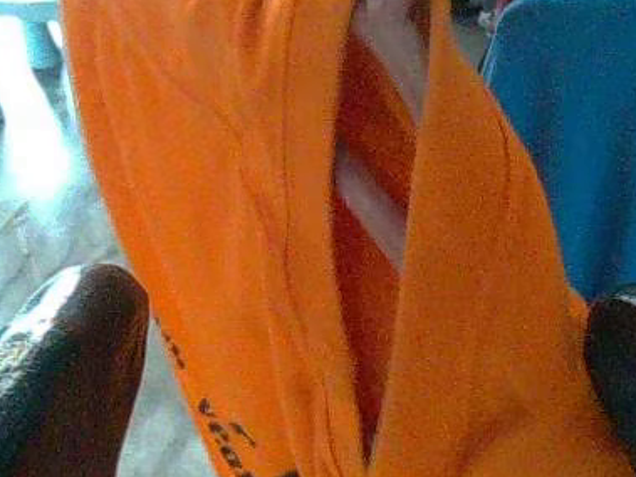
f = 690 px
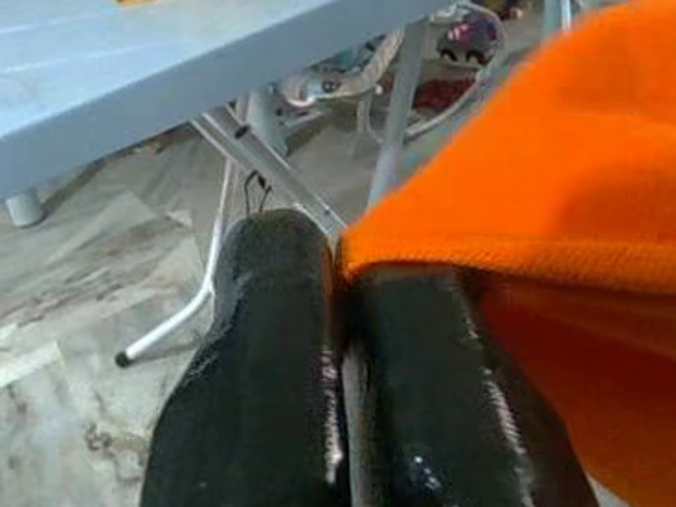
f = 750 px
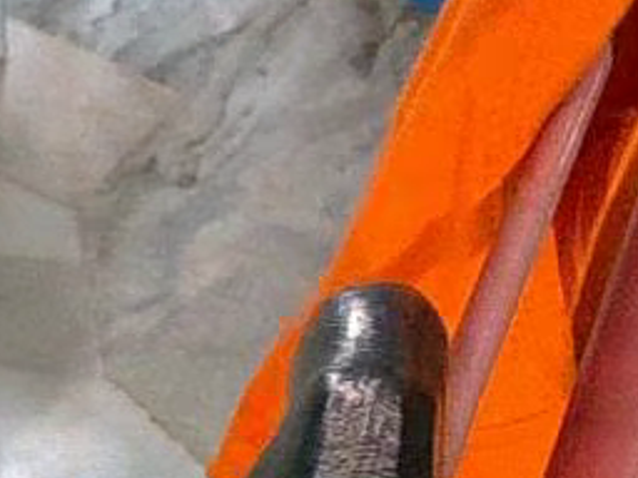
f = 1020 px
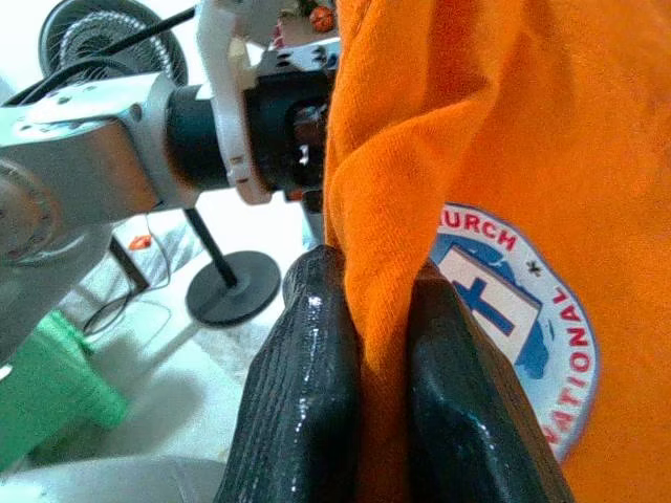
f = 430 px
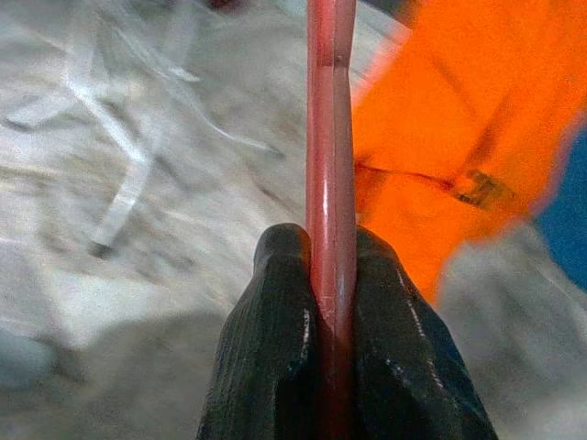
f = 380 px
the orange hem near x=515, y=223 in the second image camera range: 0.083m
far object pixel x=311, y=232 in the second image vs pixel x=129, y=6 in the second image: pixel x=129, y=6 in the second image
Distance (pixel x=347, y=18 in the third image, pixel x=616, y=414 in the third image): 1.273m
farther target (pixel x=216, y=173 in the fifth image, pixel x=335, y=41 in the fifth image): pixel x=216, y=173 in the fifth image
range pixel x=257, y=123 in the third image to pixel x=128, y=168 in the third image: 0.154m
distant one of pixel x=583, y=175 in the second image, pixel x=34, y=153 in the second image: pixel x=34, y=153 in the second image
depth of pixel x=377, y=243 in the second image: 0.086m
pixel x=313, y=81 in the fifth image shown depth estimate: 0.092m
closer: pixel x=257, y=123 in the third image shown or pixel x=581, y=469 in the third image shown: pixel x=581, y=469 in the third image shown
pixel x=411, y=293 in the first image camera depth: 0.093m
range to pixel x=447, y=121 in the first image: 0.085m
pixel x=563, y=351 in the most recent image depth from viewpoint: 0.915m
